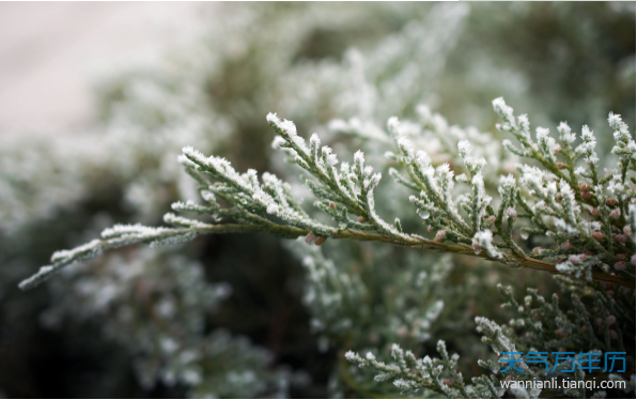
[request] Which has the lower depth value, the spot at (331,320) or the frosted evergreen sprig at (431,205)?
1) the spot at (331,320)
2) the frosted evergreen sprig at (431,205)
[reply] 2) the frosted evergreen sprig at (431,205)
[request] Which has the lower depth value, the spot at (619,340) or the spot at (437,148)?
1) the spot at (619,340)
2) the spot at (437,148)
[reply] 1) the spot at (619,340)
[request] In the actual world, the spot at (329,165) is how far from the frosted evergreen sprig at (431,205)?
1) 0.030 meters
2) 0.064 meters
3) 0.044 meters
[reply] 1) 0.030 meters
[request] Please estimate how far the spot at (619,340) lies from the spot at (331,320).
1) 0.420 meters
2) 0.098 meters
3) 0.048 meters
4) 0.203 meters
[reply] 2) 0.098 meters
[request] So how far away from us is the spot at (329,165) in this picture?
1) 0.125 meters
2) 0.089 meters
3) 0.063 meters
[reply] 1) 0.125 meters
